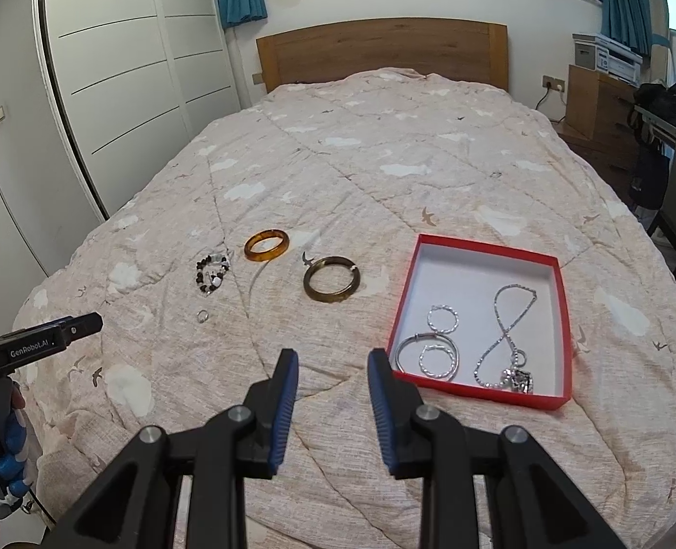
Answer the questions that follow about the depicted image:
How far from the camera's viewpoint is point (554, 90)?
1249mm

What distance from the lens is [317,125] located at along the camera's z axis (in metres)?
0.99

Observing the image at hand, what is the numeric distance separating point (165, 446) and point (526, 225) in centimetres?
54.5

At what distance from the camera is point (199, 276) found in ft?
1.45

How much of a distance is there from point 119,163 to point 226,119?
0.56m

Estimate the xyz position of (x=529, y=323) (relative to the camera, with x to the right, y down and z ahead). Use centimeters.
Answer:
(23.9, 6.0, 31.4)

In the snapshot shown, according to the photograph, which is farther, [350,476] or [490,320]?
[490,320]

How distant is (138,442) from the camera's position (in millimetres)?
56

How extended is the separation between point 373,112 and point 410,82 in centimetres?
44.0

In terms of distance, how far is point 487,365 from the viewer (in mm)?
290

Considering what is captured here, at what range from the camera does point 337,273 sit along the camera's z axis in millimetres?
414

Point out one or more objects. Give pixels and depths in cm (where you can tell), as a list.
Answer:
- small silver ring (202, 316)
- silver chain necklace (505, 339)
- dark olive bangle (331, 278)
- red-rimmed box (566, 321): 27.0 cm
- amber bangle (267, 244)
- wooden cabinet (595, 97)

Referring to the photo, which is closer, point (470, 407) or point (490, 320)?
point (470, 407)

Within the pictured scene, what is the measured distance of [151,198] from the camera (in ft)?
2.42

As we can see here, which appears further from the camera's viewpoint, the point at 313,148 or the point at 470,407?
the point at 313,148

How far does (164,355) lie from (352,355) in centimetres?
26.0

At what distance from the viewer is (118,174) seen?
1015 millimetres

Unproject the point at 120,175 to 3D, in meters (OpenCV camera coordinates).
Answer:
(-0.971, -0.447, 1.026)
